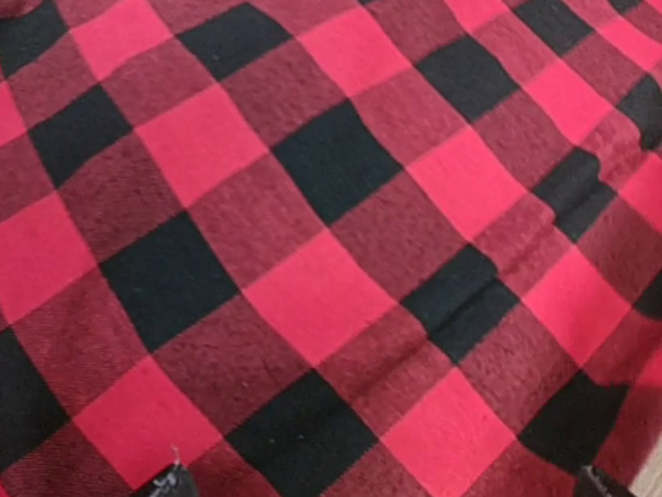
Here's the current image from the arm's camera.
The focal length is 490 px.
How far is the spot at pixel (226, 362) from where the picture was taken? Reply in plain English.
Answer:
It's about 6.5 in away.
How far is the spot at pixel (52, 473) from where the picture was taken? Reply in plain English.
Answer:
It's about 5.7 in away.
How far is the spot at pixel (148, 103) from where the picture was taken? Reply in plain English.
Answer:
It's about 7.5 in away.
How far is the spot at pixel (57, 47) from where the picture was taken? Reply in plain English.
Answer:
It's about 7.8 in away.
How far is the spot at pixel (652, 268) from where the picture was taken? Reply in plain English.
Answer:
It's about 7.7 in away.
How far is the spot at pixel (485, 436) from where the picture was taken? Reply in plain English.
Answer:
It's about 6.6 in away.
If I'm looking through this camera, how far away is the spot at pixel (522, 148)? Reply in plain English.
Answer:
Looks like 8.1 in.
